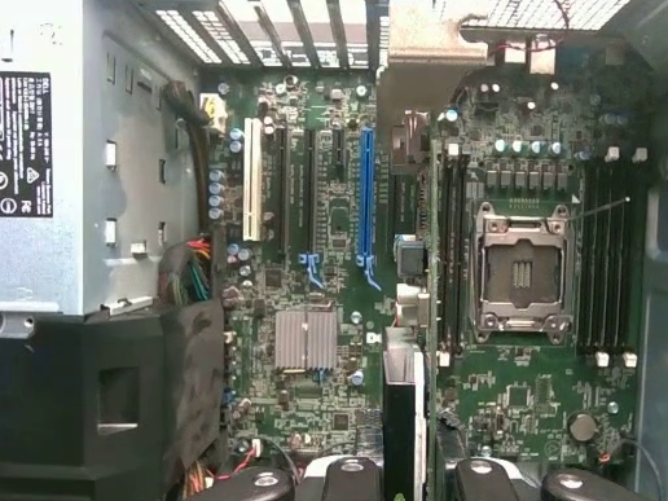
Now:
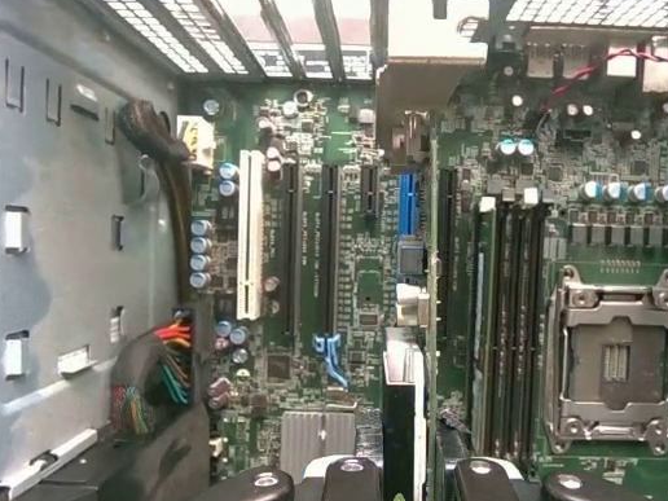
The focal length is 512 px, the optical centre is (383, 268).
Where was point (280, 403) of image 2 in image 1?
[274, 305]
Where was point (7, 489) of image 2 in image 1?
[108, 309]
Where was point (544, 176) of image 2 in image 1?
[467, 137]
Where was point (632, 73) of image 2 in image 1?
[523, 60]
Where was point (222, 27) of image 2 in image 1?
[233, 31]
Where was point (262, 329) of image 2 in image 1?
[261, 250]
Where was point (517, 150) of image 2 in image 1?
[445, 118]
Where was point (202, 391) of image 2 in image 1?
[218, 291]
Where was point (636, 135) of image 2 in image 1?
[531, 105]
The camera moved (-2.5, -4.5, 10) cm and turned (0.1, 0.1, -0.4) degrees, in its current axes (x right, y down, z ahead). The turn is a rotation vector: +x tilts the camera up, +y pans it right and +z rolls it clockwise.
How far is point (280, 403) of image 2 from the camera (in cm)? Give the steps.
In image 1: (274, 305)
Lens distortion: small
Without the rotation = (274, 305) rotated by (-0.1, -0.1, 0.4) degrees = (273, 305)
Disparity in y = 305 - 403 = -98 px
Pixels from centre = 305 - 268 = 37 px
Depth = (focal length × move down - pixels from centre × move ahead) / disparity = (512 × (-4.5) - 37 × 10) / (-98) = (-2304 - 370) / (-98) = -2674 / (-98) = 27.3 cm
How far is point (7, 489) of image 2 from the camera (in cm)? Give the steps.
In image 1: (108, 309)
Lens distortion: small
Without the rotation = (108, 309) rotated by (-0.1, -0.1, 0.4) degrees = (107, 308)
Disparity in y = 308 - 489 = -181 px
Pixels from centre = 308 - 268 = 40 px
Depth = (focal length × move down - pixels from centre × move ahead) / disparity = (512 × (-4.5) - 40 × 10) / (-181) = (-2304 - 400) / (-181) = -2704 / (-181) = 14.9 cm
